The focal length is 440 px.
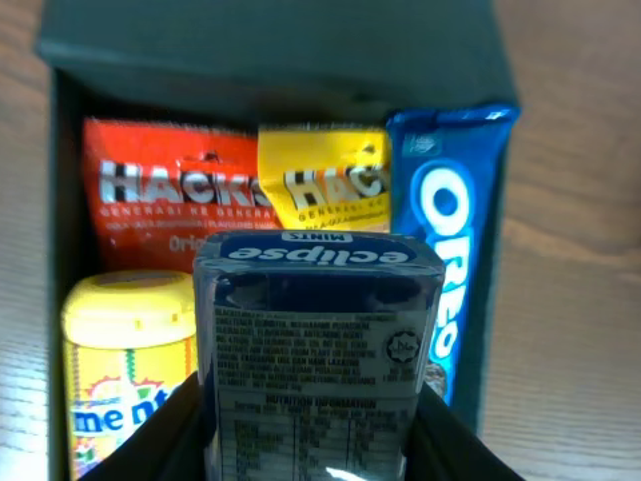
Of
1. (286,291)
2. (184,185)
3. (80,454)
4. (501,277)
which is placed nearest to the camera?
(286,291)

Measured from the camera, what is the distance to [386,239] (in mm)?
80

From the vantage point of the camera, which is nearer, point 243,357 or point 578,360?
point 243,357

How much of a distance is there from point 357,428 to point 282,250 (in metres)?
0.031

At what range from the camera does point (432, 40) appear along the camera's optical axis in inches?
7.83

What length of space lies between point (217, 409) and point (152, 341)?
10.0 centimetres

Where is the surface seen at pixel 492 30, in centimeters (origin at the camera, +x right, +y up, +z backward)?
(8.3, 10.3, -21.4)

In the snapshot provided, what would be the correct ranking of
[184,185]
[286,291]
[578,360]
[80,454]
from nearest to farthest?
[286,291], [80,454], [184,185], [578,360]

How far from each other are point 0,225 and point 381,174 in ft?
0.653

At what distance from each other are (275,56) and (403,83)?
56mm

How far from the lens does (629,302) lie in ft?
1.122

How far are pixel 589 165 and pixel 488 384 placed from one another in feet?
0.567

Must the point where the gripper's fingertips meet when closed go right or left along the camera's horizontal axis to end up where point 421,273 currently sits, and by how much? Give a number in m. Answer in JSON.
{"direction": "right", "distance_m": 0.020}

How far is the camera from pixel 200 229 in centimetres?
20.3

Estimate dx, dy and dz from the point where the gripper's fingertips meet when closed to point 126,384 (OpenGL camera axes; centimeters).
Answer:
(-6.6, -1.9, -6.1)

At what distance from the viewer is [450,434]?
66mm

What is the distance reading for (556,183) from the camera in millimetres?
311

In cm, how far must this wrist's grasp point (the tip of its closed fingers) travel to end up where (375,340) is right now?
3.7

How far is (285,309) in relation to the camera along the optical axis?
0.064m

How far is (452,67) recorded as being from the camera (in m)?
0.197

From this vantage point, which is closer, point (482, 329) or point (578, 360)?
point (482, 329)

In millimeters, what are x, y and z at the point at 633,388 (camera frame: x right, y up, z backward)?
(249, -117, -353)

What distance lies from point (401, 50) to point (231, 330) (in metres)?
0.166

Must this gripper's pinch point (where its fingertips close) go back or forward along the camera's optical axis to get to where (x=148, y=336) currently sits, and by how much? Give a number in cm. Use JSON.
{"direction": "forward", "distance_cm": 6.3}

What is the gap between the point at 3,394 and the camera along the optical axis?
0.223m

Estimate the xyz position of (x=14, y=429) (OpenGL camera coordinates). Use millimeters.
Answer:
(-167, -103, -226)
